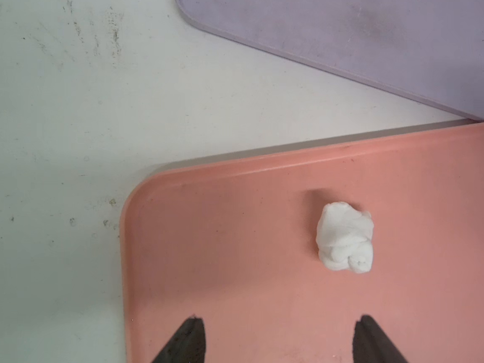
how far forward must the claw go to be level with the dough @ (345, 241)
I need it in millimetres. Something like 97 mm.
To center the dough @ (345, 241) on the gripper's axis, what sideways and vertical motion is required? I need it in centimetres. It's 4.6 cm right and 4.7 cm down in the gripper's frame.
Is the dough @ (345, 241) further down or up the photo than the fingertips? The dough @ (345, 241) is further up in the photo.
